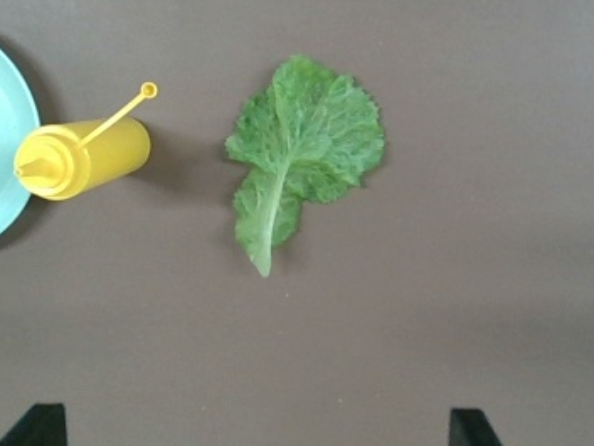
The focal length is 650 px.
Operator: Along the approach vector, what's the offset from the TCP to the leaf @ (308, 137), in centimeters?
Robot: roughly 36.7 centimeters
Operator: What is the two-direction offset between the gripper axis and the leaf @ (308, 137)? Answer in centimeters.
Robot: 1.6 centimeters right, 5.7 centimeters up
